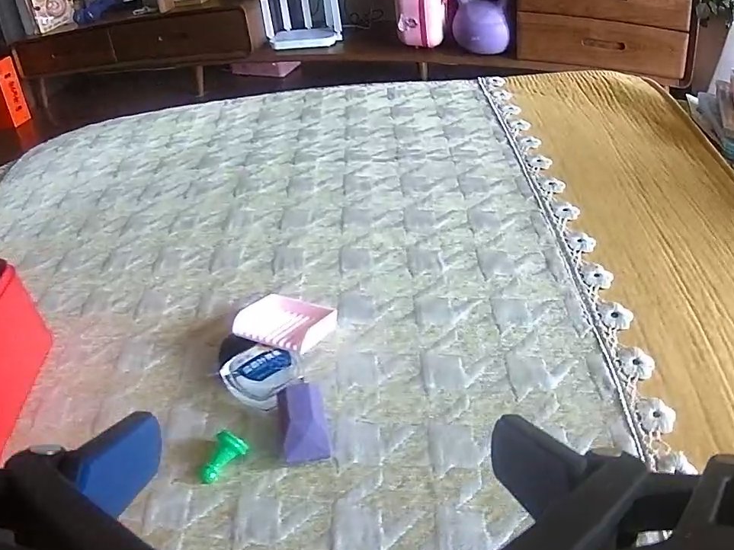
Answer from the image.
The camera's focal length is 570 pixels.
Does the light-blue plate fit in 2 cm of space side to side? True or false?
Not visible.
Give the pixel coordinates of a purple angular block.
(x=305, y=423)
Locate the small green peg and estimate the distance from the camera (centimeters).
(x=223, y=455), 25.1 cm
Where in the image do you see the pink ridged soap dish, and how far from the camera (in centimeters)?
(x=286, y=324), 30.2 cm
